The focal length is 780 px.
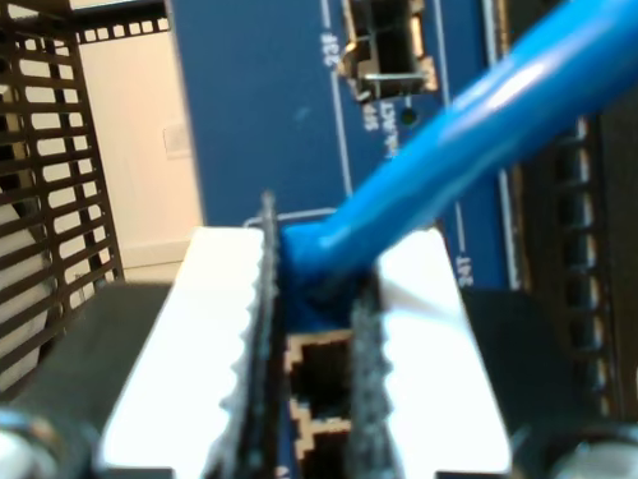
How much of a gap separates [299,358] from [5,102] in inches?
13.97

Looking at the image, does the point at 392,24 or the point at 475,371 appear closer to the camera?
the point at 475,371

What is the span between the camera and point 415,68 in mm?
114

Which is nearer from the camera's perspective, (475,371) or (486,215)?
(475,371)

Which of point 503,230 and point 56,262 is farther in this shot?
point 56,262

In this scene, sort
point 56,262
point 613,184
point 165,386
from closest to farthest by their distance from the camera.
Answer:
point 165,386 < point 613,184 < point 56,262

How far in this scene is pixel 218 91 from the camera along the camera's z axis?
0.117 m

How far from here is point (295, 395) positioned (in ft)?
0.403

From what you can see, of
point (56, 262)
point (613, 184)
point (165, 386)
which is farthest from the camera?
point (56, 262)

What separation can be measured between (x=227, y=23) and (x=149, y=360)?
0.183 feet

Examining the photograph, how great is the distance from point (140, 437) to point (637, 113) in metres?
0.079

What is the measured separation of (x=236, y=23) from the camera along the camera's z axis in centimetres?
11.5

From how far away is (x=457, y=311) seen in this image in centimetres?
9.0

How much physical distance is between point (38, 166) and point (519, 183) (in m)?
0.386

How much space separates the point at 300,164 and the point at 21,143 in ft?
1.160

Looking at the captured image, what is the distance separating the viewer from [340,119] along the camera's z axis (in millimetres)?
117

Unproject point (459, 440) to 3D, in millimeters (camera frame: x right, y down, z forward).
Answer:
(13, 18, 70)

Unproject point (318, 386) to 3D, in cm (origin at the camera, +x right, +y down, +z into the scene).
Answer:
(0.0, 2.3, 12.3)

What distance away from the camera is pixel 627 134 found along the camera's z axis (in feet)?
0.353

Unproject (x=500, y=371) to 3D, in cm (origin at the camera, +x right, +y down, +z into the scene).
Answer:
(1.9, 1.4, 8.0)

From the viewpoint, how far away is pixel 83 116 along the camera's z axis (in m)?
0.543

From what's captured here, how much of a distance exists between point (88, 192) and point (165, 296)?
45.0 centimetres

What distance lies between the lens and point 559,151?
108 millimetres
